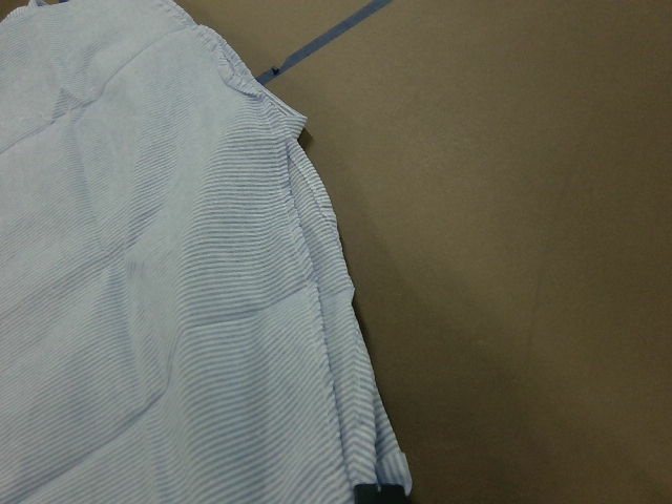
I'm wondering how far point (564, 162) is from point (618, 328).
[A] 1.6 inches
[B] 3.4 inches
B
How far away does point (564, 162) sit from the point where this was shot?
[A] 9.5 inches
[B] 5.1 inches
A
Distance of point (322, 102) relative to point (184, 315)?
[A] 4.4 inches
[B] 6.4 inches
B
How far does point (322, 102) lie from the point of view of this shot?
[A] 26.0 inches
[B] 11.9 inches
B
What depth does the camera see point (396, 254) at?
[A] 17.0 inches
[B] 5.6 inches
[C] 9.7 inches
C
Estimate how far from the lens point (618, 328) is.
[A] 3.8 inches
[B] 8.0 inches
B
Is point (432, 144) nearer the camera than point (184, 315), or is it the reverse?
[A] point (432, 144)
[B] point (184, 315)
B
